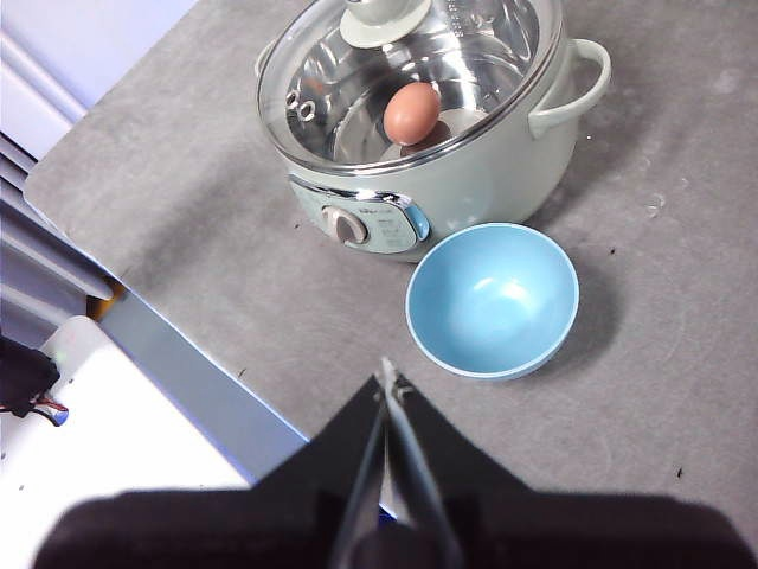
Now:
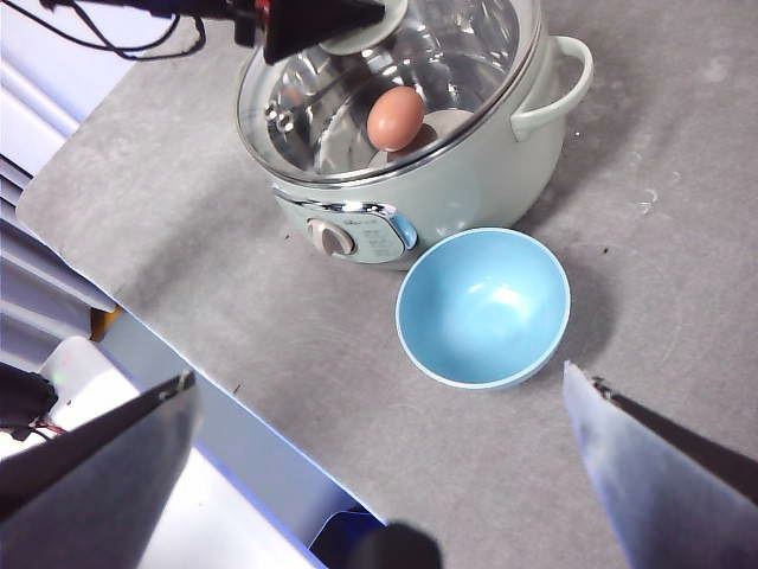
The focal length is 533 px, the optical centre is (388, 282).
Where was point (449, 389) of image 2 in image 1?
[454, 379]
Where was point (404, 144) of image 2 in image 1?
[418, 139]
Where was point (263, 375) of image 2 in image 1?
[268, 360]
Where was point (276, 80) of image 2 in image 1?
[297, 68]
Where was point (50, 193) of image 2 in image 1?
[58, 174]
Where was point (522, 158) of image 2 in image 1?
[537, 156]
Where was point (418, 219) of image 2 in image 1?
[431, 211]
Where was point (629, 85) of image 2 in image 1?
[641, 93]
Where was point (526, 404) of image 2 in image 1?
[529, 397]
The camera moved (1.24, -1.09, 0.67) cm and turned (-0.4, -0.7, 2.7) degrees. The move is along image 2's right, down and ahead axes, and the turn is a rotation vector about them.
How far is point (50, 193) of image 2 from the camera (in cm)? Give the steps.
Match in image 1: (58, 174)
Lens distortion: small
With the camera's turn undone = (58, 174) rotated by (0.4, 0.7, -2.7) degrees = (62, 186)
Disparity in x = 62 − 50 = 12 px
Pixels from centre = 62 − 388 = -326 px
Depth = (focal length × move right − pixels from centre × move ahead) / disparity = (533 × 1.24 − (-326) × 0.67) / 12 = (660.92 − (-218.42)) / 12 = 879.34 / 12 = 73.3 cm
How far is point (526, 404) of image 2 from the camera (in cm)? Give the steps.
Match in image 1: (529, 397)
Lens distortion: small
With the camera's turn undone = (529, 397) rotated by (0.4, 0.7, -2.7) degrees = (541, 387)
Disparity in y = 387 − 404 = -17 px
Pixels from centre = 387 − 282 = 105 px
Depth = (focal length × move down − pixels from centre × move ahead) / disparity = (533 × (-1.09) − 105 × 0.67) / (-17) = (-580.97 − 70.35) / (-17) = -651.32 / (-17) = 38.3 cm
